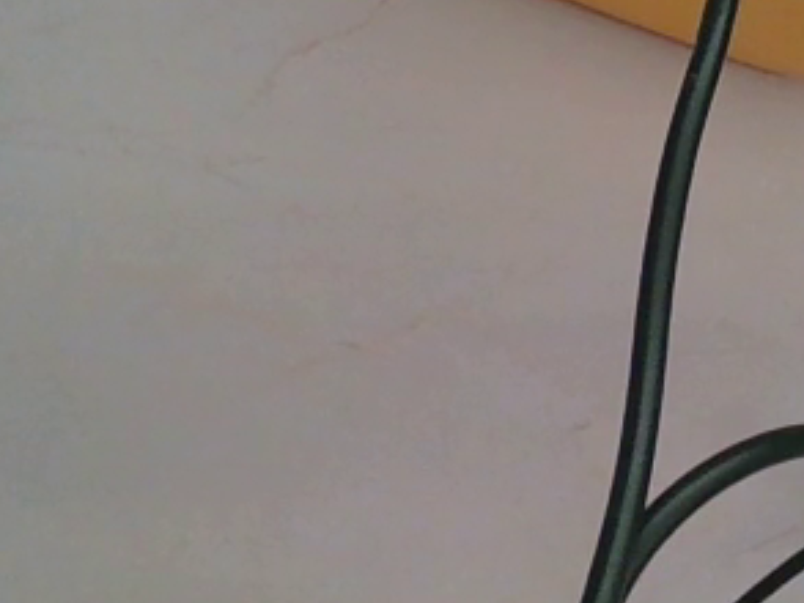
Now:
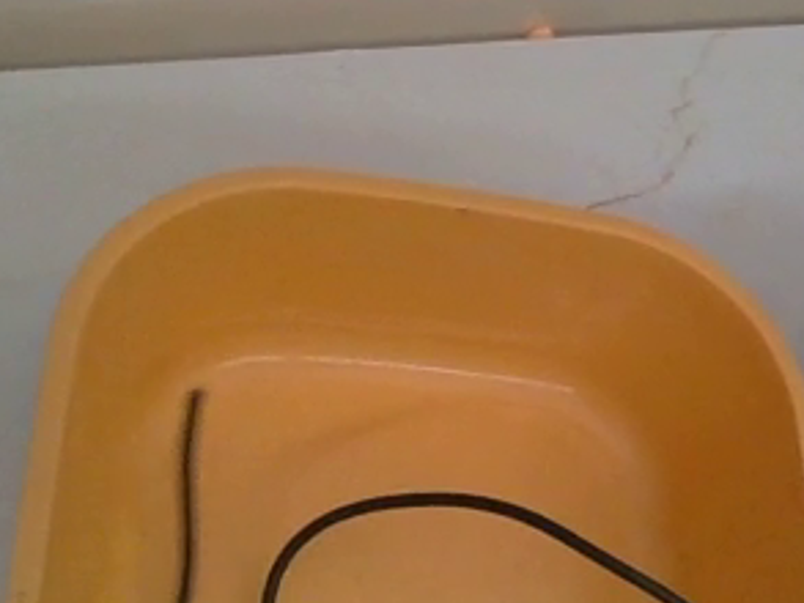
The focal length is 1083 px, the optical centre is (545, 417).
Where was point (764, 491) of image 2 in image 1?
out of view
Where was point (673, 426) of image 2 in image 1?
out of view
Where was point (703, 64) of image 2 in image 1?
out of view
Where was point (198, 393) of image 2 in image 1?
out of view
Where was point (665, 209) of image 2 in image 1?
out of view
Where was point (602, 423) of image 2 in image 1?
out of view
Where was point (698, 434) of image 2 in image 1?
out of view
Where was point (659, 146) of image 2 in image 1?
out of view
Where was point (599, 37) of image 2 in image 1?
out of view
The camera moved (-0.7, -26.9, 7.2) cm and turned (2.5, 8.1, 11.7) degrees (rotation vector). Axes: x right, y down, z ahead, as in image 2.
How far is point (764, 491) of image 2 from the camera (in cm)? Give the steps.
In image 1: out of view, so can't triangulate
Estimated depth ≈ 25.7 cm
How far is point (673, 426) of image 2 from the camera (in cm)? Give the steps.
In image 1: out of view, so can't triangulate
Estimated depth ≈ 28.8 cm
